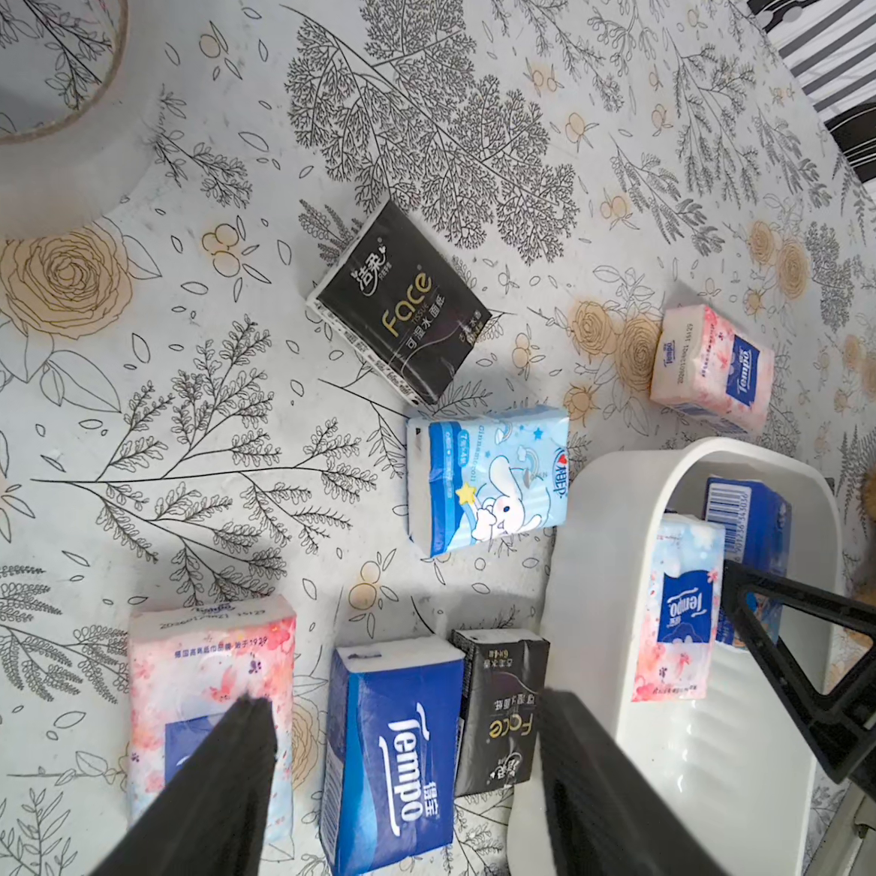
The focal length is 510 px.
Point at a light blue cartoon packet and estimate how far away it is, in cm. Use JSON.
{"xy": [490, 465], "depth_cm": 21.0}
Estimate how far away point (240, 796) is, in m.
0.077
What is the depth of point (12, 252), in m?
0.158
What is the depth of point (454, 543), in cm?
20.8
